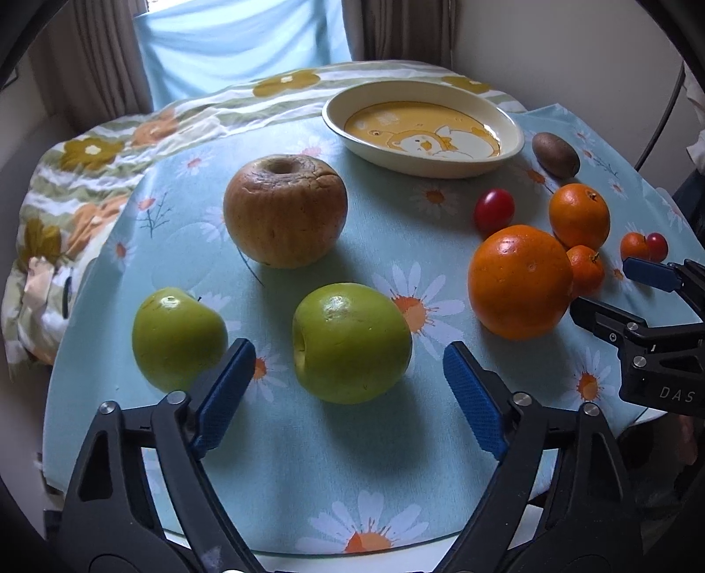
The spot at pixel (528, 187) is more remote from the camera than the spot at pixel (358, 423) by 9.0 centimetres.
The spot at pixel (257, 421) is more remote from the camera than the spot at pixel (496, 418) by 5.6 centimetres.
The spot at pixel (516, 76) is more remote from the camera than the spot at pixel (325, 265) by 58.7 centimetres.
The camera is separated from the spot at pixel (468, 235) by 17.8 centimetres.
